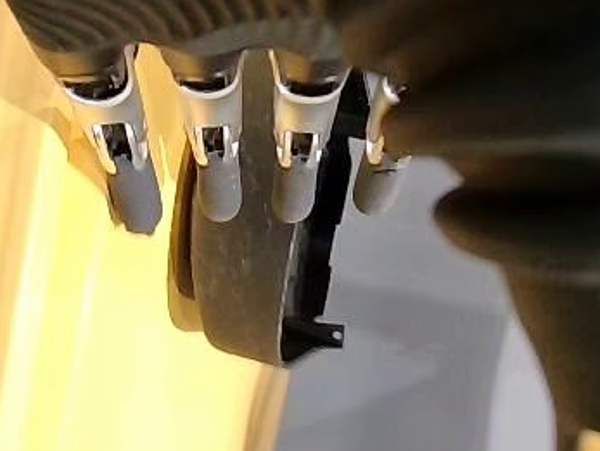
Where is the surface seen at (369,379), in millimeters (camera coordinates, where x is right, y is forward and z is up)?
(112, 823, -247)

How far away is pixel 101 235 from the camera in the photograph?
14.6 cm

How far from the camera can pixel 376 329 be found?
82.7 cm

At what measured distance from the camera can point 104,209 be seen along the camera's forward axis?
145 mm

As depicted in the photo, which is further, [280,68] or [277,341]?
[277,341]

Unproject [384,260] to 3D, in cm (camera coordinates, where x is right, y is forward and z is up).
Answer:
(13.2, 83.2, -5.6)

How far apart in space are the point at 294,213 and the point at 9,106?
81 millimetres

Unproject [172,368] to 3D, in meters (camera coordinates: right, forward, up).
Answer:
(-0.056, 0.221, -0.064)

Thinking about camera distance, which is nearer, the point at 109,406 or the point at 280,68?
the point at 280,68

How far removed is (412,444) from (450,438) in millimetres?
59

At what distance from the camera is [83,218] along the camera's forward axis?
13.7cm

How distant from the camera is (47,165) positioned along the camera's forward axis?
122mm

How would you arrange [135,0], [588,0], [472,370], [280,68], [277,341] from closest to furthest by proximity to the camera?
[588,0] → [135,0] → [280,68] → [277,341] → [472,370]

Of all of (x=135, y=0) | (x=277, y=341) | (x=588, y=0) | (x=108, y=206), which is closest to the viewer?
(x=588, y=0)

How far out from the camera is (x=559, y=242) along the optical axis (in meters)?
0.057

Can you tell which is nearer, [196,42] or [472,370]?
[196,42]

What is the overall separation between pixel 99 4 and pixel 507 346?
0.844m

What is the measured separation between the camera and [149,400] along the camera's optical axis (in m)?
0.204

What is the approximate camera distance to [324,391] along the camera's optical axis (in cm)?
82.5

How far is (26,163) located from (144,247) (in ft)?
0.204

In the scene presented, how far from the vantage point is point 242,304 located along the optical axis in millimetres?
193

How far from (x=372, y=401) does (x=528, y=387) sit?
0.766ft

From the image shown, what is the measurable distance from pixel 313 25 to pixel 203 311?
0.469 feet
